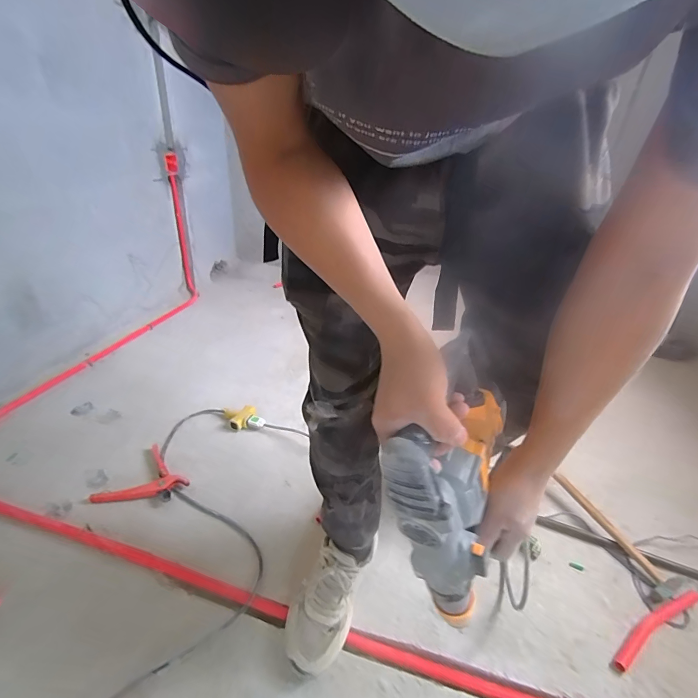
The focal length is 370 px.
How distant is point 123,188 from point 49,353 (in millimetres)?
671

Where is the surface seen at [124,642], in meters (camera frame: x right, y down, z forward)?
(-0.395, 0.518, 0.652)

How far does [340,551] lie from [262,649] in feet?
0.685

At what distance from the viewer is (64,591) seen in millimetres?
723

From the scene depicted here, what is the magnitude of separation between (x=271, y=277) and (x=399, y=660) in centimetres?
172.7

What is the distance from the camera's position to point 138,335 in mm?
1526

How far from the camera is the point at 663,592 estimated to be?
0.771 metres

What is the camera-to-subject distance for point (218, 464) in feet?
3.257

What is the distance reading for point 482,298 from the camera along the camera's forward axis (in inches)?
19.30

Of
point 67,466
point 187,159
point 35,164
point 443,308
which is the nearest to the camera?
point 443,308

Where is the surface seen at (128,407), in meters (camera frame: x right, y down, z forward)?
(-0.701, 0.185, 1.176)

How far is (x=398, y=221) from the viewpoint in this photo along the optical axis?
46.4cm

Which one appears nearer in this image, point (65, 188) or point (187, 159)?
point (65, 188)

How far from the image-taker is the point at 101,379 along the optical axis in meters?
1.250

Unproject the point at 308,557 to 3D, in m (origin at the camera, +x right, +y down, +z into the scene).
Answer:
(-0.089, 0.461, 0.820)

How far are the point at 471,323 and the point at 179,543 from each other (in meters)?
0.771

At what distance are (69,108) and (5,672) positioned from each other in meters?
1.439

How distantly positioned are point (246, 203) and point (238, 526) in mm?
1785

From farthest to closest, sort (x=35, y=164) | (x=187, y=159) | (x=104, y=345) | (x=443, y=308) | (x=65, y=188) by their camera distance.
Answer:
(x=187, y=159) > (x=104, y=345) > (x=65, y=188) > (x=35, y=164) > (x=443, y=308)

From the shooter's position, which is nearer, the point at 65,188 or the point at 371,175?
the point at 371,175

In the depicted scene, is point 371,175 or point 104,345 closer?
point 371,175

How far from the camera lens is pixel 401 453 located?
1.027ft

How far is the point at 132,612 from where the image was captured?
0.695 m
